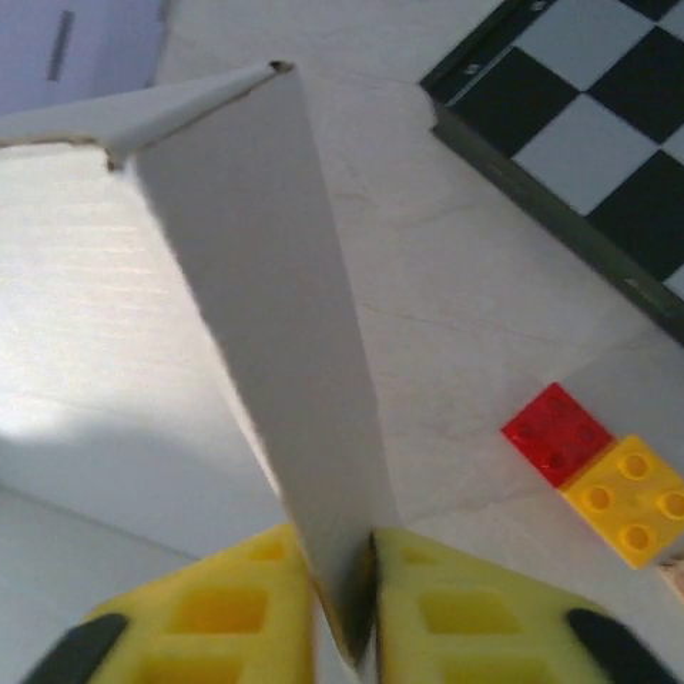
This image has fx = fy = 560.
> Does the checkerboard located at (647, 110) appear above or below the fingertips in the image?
above
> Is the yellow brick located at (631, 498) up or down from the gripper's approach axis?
down
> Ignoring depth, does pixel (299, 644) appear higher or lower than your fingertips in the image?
lower
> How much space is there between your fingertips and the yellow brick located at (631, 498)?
around 13.4 centimetres
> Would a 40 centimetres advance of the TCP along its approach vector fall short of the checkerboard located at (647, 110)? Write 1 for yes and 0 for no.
0
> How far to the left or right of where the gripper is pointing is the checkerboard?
12.4 centimetres right
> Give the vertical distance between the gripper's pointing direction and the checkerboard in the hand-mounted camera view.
5.8 centimetres up
